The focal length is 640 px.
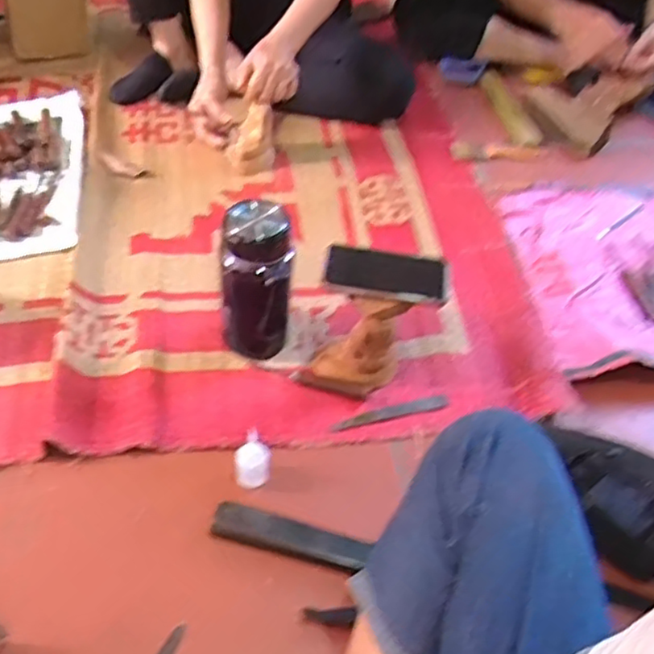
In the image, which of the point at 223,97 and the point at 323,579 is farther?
the point at 223,97

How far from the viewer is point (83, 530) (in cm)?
73.5

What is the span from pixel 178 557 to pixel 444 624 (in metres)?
0.358

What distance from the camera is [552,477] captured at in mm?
543

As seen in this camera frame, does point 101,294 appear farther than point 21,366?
Yes

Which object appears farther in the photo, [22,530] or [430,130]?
[430,130]

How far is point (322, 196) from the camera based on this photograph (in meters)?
1.162

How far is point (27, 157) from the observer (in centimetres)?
113.3

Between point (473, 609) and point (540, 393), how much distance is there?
1.466 ft

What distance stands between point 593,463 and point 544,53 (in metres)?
1.014

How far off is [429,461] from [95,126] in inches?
38.42

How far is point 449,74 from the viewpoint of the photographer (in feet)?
4.663

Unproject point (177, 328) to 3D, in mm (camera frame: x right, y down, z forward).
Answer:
(-218, 2, 920)

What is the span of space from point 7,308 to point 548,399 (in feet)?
2.559

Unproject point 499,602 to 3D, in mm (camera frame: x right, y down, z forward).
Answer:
(133, 213, 486)

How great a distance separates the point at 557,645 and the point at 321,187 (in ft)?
2.886

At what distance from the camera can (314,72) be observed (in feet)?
4.346

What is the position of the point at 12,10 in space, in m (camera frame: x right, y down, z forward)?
(-0.653, -0.653, 1.346)

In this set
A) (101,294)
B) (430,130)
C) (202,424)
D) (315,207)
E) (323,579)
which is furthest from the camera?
(430,130)

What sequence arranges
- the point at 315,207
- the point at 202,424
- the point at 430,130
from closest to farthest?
1. the point at 202,424
2. the point at 315,207
3. the point at 430,130

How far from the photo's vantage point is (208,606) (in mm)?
710

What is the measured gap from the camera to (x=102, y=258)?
99.4 centimetres

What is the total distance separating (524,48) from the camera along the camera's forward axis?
56.83 inches
